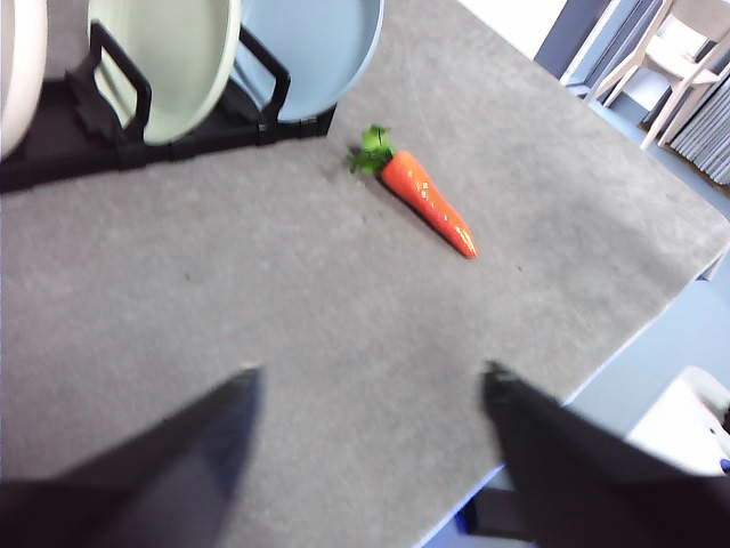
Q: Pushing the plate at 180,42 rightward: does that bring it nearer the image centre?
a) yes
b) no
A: a
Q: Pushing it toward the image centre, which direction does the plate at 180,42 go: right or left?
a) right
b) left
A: a
